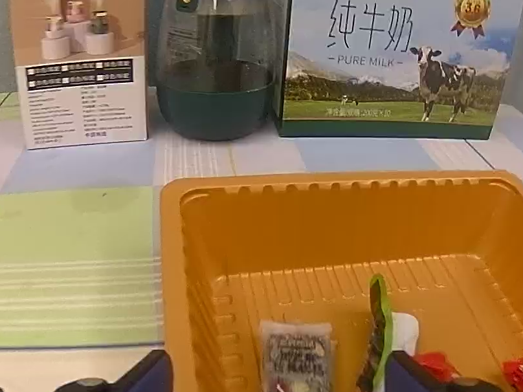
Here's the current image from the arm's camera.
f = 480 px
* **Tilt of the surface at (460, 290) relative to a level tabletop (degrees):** 2
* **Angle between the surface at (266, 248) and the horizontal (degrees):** 78
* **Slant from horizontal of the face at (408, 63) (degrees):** 87
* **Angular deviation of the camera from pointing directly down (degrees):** 56
